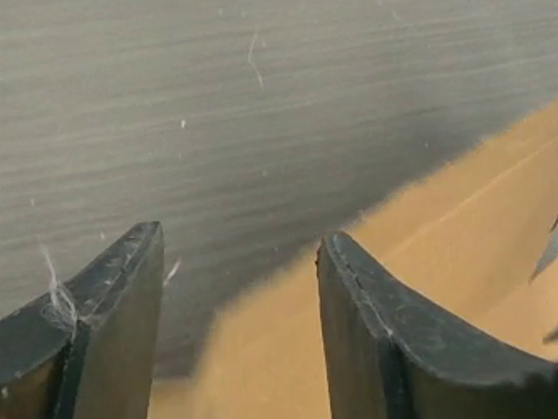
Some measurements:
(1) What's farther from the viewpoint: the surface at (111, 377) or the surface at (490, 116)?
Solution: surface at (490, 116)
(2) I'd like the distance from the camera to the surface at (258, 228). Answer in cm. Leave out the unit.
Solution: 50.6
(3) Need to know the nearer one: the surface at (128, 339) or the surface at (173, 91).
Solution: surface at (128, 339)
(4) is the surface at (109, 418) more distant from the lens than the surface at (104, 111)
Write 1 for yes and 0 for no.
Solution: 0
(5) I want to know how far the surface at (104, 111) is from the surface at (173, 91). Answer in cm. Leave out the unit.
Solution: 5.9
